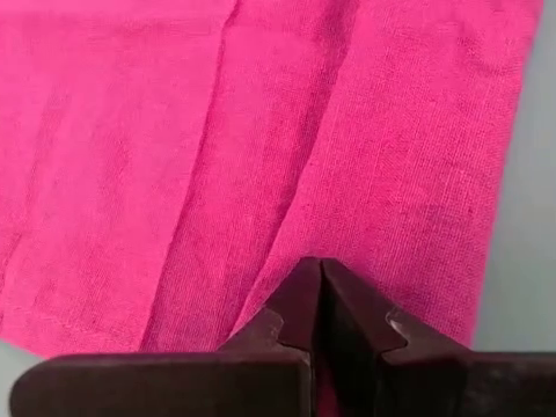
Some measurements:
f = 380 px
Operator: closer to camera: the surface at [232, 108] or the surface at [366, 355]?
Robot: The surface at [366, 355].
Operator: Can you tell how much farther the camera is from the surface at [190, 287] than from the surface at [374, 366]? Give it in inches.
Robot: 2.1 inches.
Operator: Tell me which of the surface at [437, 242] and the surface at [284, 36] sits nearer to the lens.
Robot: The surface at [437, 242].
